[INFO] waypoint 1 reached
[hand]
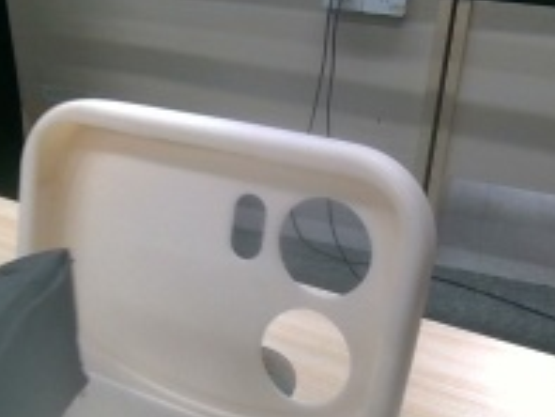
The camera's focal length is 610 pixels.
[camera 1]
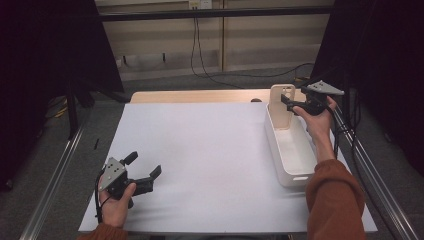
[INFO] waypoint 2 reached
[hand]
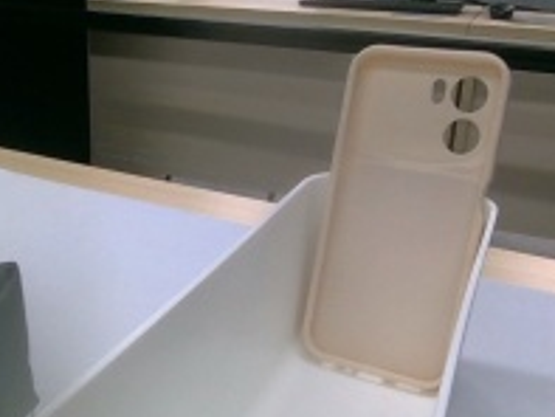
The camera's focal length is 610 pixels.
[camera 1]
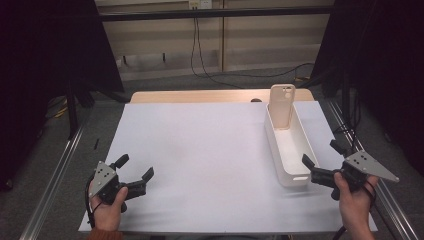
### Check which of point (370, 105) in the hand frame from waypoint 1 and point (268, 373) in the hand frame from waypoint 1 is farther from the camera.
Point (370, 105) in the hand frame from waypoint 1.

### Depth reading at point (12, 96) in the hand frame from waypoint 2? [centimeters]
156.1 centimeters.

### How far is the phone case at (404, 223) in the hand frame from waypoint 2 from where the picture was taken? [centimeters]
31.9 centimeters.

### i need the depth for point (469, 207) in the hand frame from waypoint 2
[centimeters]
30.7 centimeters.

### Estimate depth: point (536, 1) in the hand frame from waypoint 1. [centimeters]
81.5 centimeters.

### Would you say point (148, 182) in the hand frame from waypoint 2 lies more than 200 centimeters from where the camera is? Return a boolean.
False

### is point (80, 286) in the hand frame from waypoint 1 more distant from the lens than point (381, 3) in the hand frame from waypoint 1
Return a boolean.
False

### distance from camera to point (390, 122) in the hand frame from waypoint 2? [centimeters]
32.4 centimeters.

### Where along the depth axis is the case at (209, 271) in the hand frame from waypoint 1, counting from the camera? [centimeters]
11.8 centimeters.

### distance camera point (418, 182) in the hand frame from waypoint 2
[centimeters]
31.8 centimeters.

